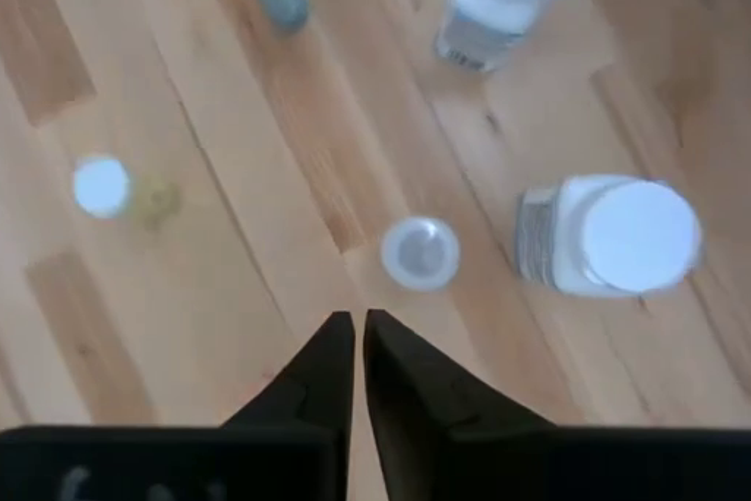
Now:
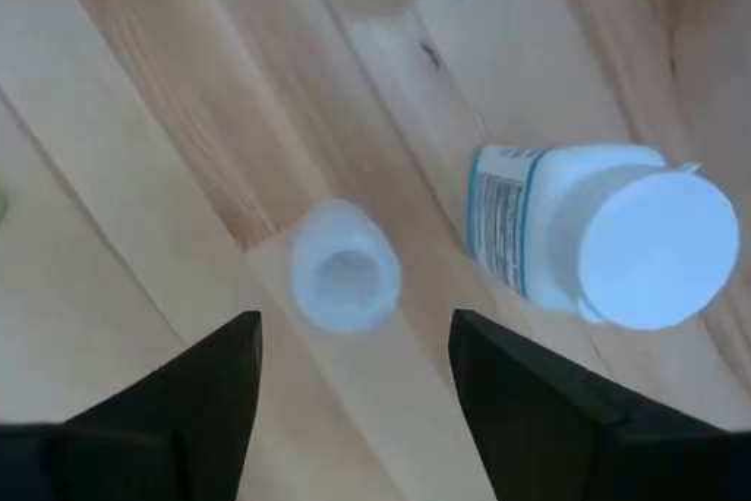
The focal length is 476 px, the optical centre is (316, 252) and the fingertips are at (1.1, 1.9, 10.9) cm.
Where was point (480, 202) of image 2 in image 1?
[524, 227]
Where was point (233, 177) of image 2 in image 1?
[341, 199]
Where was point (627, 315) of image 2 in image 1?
[618, 278]
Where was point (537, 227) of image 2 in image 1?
[560, 226]
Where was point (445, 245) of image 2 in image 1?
[498, 265]
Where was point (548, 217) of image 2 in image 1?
[566, 216]
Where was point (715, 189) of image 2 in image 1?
[676, 196]
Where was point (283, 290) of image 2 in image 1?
[368, 284]
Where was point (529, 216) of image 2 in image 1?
[555, 220]
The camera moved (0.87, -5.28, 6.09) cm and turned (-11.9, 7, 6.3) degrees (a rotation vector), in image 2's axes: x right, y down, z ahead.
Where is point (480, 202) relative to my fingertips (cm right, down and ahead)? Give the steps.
In image 1: (524, 227)
Lens distortion: small
With the camera's turn undone = (524, 227) rotated by (11.9, -7, -6.3) degrees = (455, 109)
Shift in y = 109 - 202 = -93 px
Pixels from centre = 109 - 252 = -143 px
Depth = (focal length · move down - pixels from centre · move ahead) / shift = (476 · (-5.28) - (-143) · 6.09) / (-93) = (-2513.28 - (-870.87)) / (-93) = -1642.41 / (-93) = 17.7 cm
Right of the camera = (x - centre x) · depth / focal length = (480 - 316) · 17.7 / 476 = 6.1 cm
Down from the camera = (y - centre y) · depth / focal length = (202 - 252) · 17.7 / 476 = -1.9 cm
From the fingertips = (right, down, depth) - fingertips = (6.1, -1.9, 17.7) - (1.1, 1.9, 10.9) = (5.0, -3.8, 6.8) cm
Is that point where the fingertips would close? no
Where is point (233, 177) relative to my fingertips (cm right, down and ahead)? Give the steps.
In image 1: (341, 199)
Lens distortion: small
With the camera's turn undone = (341, 199) rotated by (11.9, -7, -6.3) degrees = (271, 96)
Shift in y = 96 - 177 = -81 px
Pixels from centre = 96 - 252 = -156 px
Depth = (focal length · move down - pixels from centre · move ahead) / shift = (476 · (-5.28) - (-156) · 6.09) / (-81) = (-2513.28 - (-950.04)) / (-81) = -1563.24 / (-81) = 19.3 cm
Right of the camera = (x - centre x) · depth / focal length = (233 - 316) · 19.3 / 476 = -3.4 cm
Down from the camera = (y - centre y) · depth / focal length = (177 - 252) · 19.3 / 476 = -3.0 cm
From the fingertips = (right, down, depth) - fingertips = (-3.4, -3.0, 19.3) - (1.1, 1.9, 10.9) = (-4.5, -4.9, 8.4) cm
Is that point where the fingertips would close? no
